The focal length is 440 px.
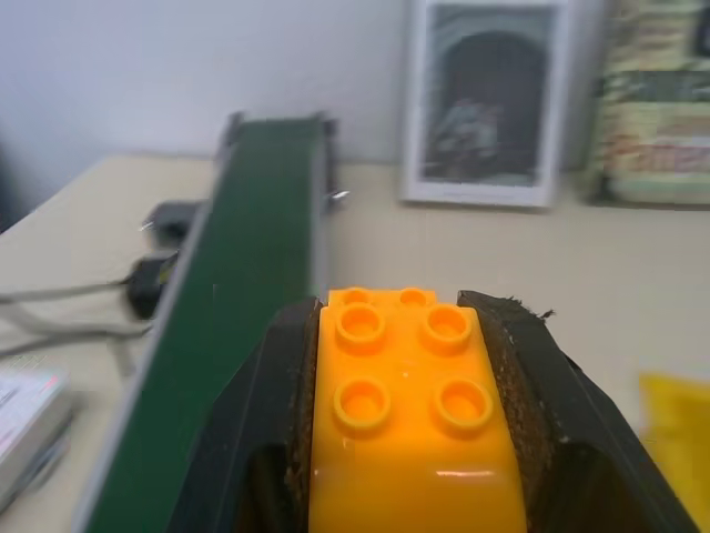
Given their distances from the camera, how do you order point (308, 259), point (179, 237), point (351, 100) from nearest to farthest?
point (308, 259) → point (179, 237) → point (351, 100)

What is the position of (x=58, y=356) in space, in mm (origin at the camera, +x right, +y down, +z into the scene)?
(-217, 67, 319)

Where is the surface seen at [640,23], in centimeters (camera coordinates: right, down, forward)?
(29.1, -24.6, 43.8)

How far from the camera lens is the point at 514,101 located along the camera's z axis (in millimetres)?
462

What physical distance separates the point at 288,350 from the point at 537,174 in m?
0.461

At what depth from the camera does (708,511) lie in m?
0.160

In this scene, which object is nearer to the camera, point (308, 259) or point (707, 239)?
point (308, 259)

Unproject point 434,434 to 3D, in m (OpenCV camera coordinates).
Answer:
(0.013, 0.027, 0.071)

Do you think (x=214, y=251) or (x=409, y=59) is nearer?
(x=214, y=251)

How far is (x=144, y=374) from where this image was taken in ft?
0.727

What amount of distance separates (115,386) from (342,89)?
416mm

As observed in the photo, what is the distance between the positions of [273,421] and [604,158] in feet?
1.704

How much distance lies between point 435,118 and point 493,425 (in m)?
0.446

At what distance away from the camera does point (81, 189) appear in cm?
52.7

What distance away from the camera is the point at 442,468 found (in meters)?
0.069

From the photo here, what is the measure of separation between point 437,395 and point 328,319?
0.029 meters

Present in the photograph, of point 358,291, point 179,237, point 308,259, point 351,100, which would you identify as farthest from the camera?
point 351,100

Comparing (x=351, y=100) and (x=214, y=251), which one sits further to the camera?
(x=351, y=100)

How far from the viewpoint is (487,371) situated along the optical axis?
0.082 meters

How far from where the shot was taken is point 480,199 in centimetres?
48.1

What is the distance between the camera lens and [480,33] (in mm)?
454

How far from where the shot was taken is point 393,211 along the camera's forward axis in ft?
1.614
